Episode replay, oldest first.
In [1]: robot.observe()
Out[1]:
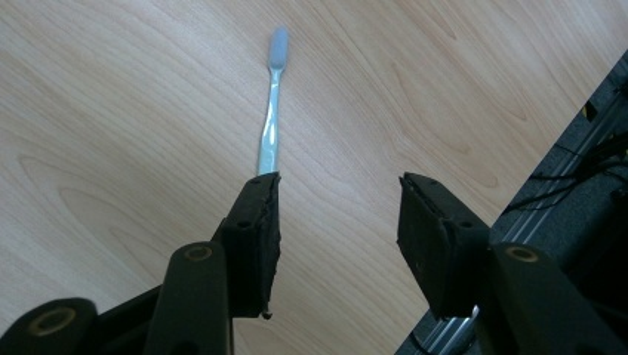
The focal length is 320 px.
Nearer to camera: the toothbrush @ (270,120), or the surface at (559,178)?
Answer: The toothbrush @ (270,120)
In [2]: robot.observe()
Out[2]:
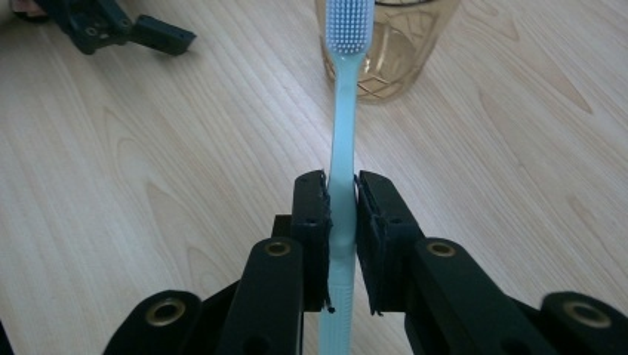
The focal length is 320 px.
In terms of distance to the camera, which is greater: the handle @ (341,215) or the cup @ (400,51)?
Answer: The cup
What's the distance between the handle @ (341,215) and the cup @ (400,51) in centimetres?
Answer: 17.8 cm
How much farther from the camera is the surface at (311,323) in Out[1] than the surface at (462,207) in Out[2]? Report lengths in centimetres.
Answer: 4.2 cm
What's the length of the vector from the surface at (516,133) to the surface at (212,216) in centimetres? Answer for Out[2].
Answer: 21.6 cm
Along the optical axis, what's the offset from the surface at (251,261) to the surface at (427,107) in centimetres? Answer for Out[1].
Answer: 19.5 cm
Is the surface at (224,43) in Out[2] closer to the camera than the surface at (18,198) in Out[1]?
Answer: Nope
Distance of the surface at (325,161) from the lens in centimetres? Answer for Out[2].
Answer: 22.5 cm
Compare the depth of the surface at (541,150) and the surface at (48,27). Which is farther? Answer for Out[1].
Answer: The surface at (541,150)
